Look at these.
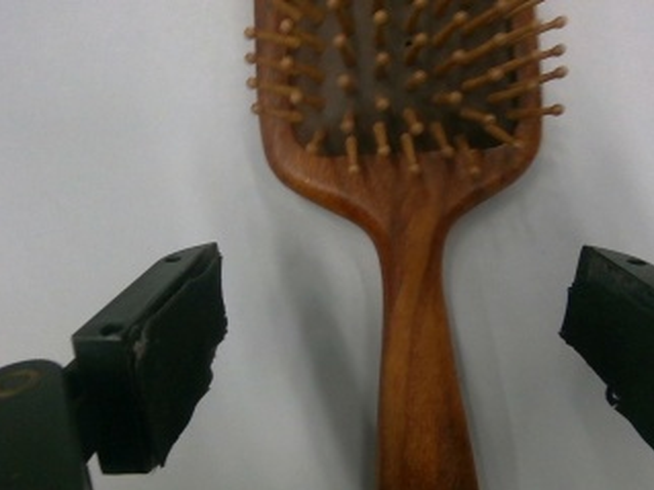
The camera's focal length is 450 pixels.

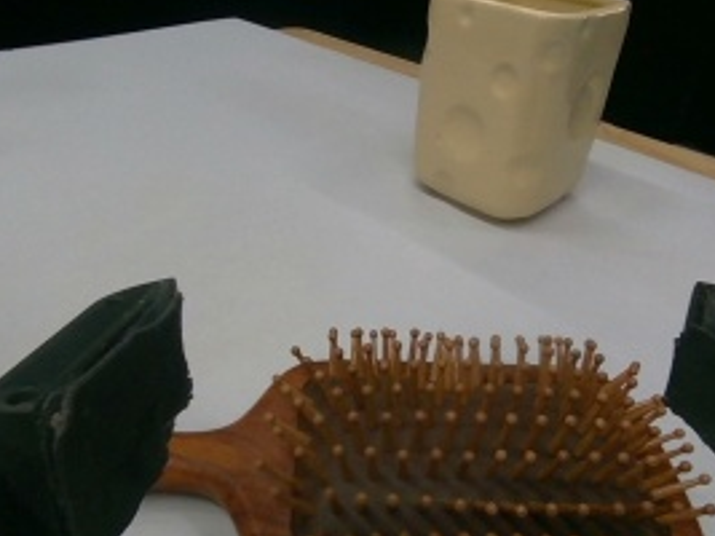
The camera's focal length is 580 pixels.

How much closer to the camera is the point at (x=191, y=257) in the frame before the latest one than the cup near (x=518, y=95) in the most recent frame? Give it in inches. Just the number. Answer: 7.5
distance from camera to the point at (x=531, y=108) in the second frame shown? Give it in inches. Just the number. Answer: 11.0
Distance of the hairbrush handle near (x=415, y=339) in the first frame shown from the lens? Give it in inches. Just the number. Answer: 5.0
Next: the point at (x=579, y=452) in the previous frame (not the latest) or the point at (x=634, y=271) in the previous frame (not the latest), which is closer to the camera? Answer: point at (x=634, y=271) in the previous frame (not the latest)
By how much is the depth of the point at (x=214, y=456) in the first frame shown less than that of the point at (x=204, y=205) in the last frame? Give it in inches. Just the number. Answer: 7.1
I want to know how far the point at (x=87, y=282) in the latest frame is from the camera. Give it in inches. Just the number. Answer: 10.2
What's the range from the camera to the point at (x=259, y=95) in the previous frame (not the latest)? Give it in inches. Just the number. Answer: 5.1
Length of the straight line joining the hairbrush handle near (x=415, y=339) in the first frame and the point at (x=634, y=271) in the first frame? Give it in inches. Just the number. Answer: 2.4
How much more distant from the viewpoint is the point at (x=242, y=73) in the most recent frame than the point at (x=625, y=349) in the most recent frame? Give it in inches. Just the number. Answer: 10.6
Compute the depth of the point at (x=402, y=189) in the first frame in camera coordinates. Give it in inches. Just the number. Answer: 5.0
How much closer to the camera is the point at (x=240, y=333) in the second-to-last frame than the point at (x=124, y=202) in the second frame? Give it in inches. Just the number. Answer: 7.0
